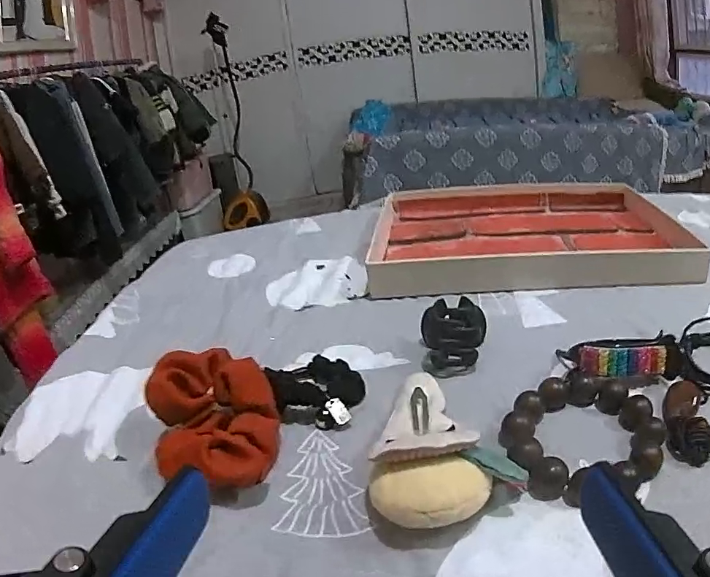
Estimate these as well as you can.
What's the distance between the spot at column 26, row 494 and the spot at column 77, row 63? Use m.
Answer: 2.25
Compute the depth of the spot at column 26, row 494 in camera coordinates. Use m.
Answer: 0.23
Compared with the spot at column 77, row 63, is the spot at column 199, row 232 farther from the camera?
Answer: yes
Not the pixel distance, the real one: how far is the spot at column 139, row 321 from the spot at column 697, row 315? Use m.
Answer: 0.53
What's the depth to the spot at column 295, row 157? Use m.
Answer: 3.58
Is the spot at column 139, row 321 nearer the camera than the spot at column 697, row 315 is?
Answer: no
